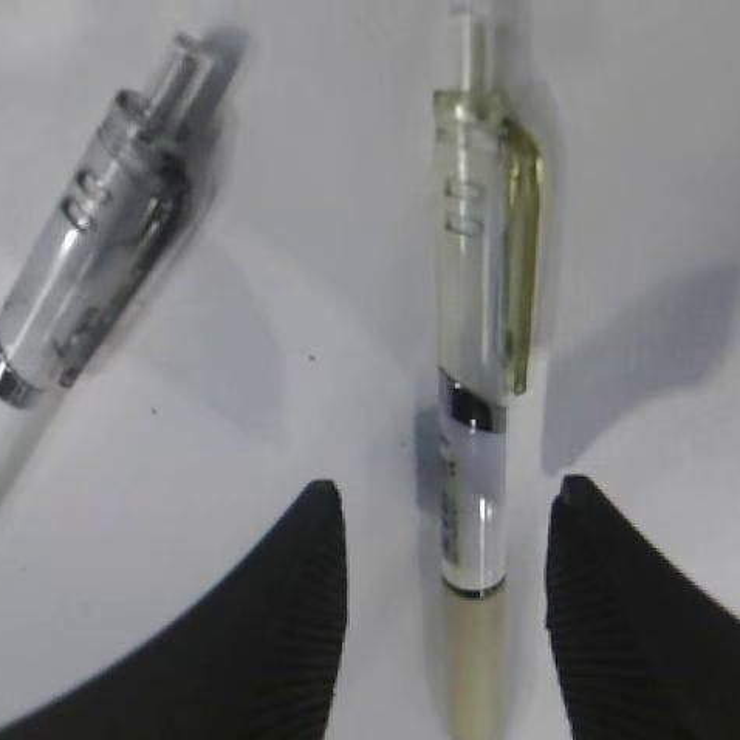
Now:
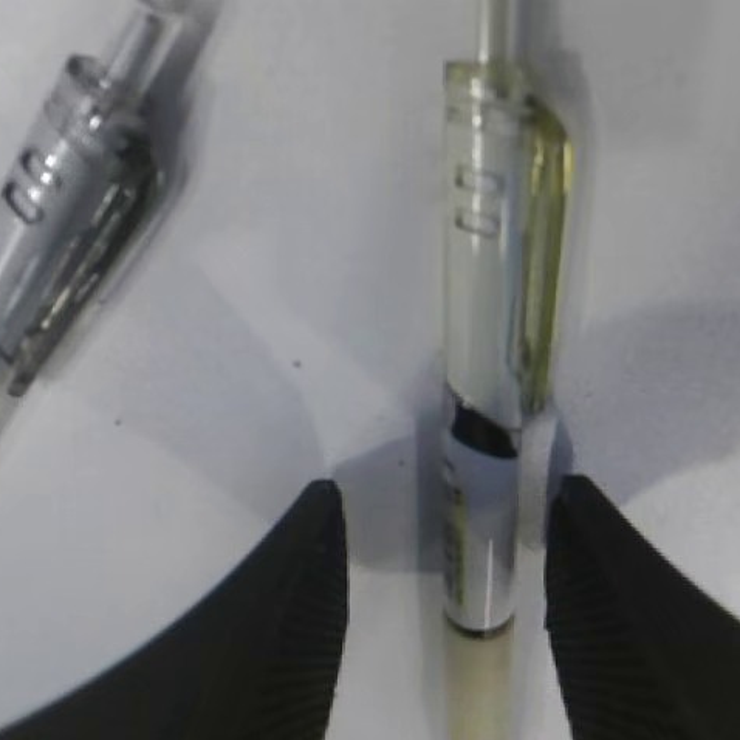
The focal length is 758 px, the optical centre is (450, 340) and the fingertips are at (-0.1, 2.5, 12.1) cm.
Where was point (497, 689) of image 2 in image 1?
[492, 648]
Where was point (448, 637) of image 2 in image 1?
[446, 598]
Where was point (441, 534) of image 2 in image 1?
[439, 504]
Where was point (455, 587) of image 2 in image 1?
[452, 551]
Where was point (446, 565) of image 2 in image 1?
[444, 532]
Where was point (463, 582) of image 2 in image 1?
[459, 546]
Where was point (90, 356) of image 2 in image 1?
[129, 352]
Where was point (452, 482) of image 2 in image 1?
[447, 456]
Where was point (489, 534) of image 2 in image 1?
[482, 500]
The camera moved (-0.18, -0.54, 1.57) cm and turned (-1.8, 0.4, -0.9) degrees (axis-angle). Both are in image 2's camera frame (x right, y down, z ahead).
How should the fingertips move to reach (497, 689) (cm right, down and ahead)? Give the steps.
Match in image 1: (492, 648)
Lens distortion: small
Corrected for the turn = (492, 648) rotated by (1.8, -0.4, 0.9) degrees = (482, 621)
Shift in y = 621 − 689 = -68 px
Pixels from centre = 621 − 340 = 281 px
Depth = (focal length × move down − pixels from centre × move ahead) ÷ shift = (758 × (-0.54) − 281 × 1.57) ÷ (-68) = (-409.32 − 441.17) ÷ (-68) = -850.49 ÷ (-68) = 12.5 cm
Right of the camera = (x − centre x) × depth ÷ focal length = (497 − 450) × 12.5 ÷ 758 = 0.8 cm
Down from the camera = (y − centre y) × depth ÷ focal length = (689 − 340) × 12.5 ÷ 758 = 5.8 cm
Offset = (right, down, depth) − fingertips = (0.8, 5.8, 12.5) − (-0.1, 2.5, 12.1) = (0.9, 3.3, 0.4) cm
Would the fingertips close on that exact spot? no
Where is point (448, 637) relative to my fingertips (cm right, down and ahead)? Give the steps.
Match in image 1: (446, 598)
Lens distortion: small
Corrected for the turn = (446, 598) rotated by (1.8, -0.4, 0.9) degrees = (437, 572)
Shift in y = 572 − 637 = -65 px
Pixels from centre = 572 − 340 = 232 px
Depth = (focal length × move down − pixels from centre × move ahead) ÷ shift = (758 × (-0.54) − 232 × 1.57) ÷ (-65) = (-409.32 − 364.24) ÷ (-65) = -773.56 ÷ (-65) = 11.9 cm
Right of the camera = (x − centre x) × depth ÷ focal length = (448 − 450) × 11.9 ÷ 758 = 0.0 cm
Down from the camera = (y − centre y) × depth ÷ focal length = (637 − 340) × 11.9 ÷ 758 = 4.7 cm
Offset = (right, down, depth) − fingertips = (0.0, 4.7, 11.9) − (-0.1, 2.5, 12.1) = (0.1, 2.2, -0.2) cm
Would the fingertips close on that exact spot? no
